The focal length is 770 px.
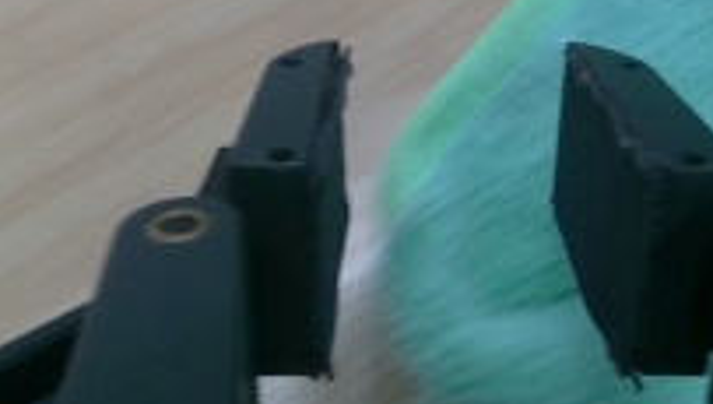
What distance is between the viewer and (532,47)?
0.547ft

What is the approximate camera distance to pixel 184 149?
0.160 m

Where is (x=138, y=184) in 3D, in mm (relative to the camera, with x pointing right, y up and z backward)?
(-44, 4, -157)

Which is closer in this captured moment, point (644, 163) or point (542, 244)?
point (644, 163)

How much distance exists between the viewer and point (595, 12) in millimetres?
169

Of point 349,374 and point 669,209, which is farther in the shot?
point 349,374

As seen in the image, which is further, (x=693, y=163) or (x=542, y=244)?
(x=542, y=244)

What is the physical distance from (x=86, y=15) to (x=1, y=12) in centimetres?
1.9

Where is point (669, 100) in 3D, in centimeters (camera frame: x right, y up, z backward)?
(3.8, 1.2, -9.0)

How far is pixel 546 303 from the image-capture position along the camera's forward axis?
0.136m

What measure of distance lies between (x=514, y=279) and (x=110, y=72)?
0.318ft

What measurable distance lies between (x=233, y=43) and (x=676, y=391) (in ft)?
0.370

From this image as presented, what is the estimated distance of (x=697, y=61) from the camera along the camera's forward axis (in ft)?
0.535

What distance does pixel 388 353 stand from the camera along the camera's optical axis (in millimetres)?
140

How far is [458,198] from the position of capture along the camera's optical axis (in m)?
0.148

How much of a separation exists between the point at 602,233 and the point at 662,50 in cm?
9.0

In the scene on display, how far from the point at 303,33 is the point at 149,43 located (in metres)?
0.034

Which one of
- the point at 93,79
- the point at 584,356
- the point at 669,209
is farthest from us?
the point at 93,79

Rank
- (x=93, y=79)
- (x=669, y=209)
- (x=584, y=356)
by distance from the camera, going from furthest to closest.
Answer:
1. (x=93, y=79)
2. (x=584, y=356)
3. (x=669, y=209)

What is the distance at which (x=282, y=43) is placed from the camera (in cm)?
17.0

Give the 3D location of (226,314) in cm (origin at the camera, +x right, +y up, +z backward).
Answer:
(-1.1, -0.9, -6.6)

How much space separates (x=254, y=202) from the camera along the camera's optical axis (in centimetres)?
8.3

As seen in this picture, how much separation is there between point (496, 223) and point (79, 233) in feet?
0.266
